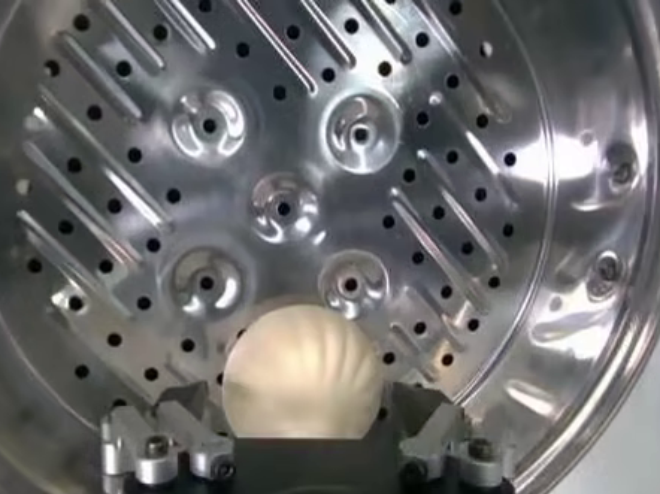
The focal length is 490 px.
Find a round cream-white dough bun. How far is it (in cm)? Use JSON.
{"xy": [300, 372], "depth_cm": 23.6}
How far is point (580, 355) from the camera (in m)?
0.211
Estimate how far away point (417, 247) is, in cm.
24.5
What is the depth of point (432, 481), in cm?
14.5
